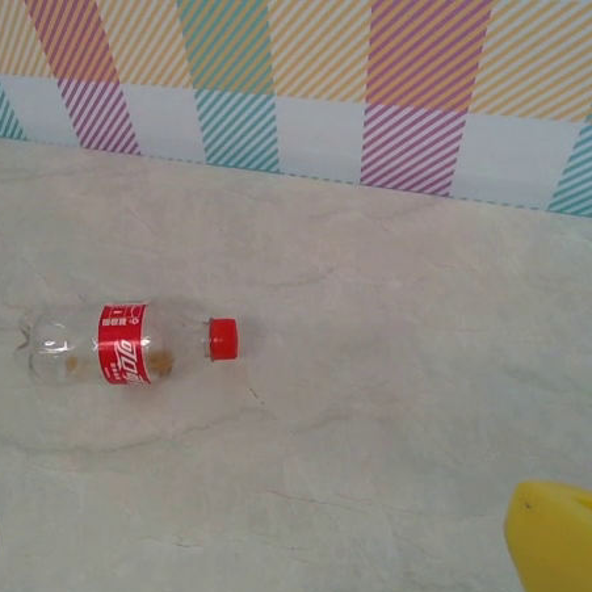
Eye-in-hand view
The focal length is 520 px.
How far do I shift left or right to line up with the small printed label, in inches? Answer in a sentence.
The TCP must translate sideways to align with the small printed label, by 3.3 inches to the left.
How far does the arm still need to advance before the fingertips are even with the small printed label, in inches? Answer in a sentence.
In the gripper's forward direction, the gap from the tips to the small printed label measures 9.9 inches.
